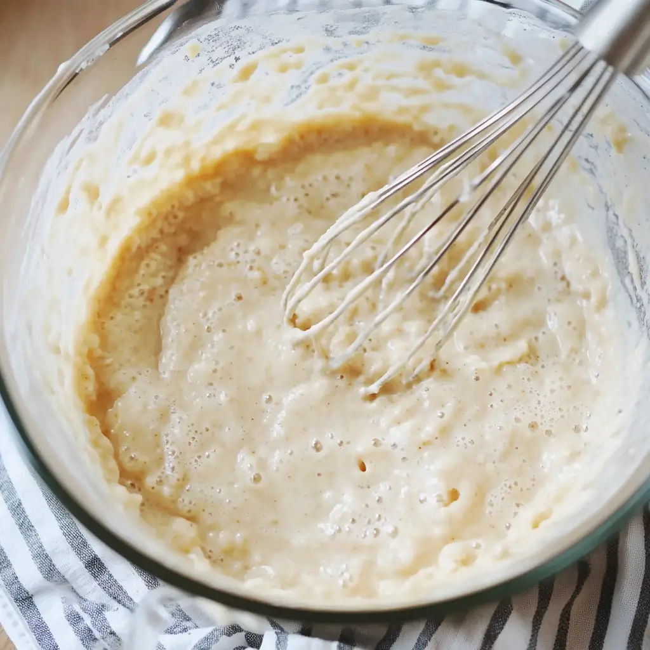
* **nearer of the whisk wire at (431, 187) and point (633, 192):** the whisk wire at (431, 187)
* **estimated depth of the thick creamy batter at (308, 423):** 36.8cm
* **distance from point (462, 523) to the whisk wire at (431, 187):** 10.3cm
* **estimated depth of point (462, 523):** 35.2cm
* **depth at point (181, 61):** 37.7cm
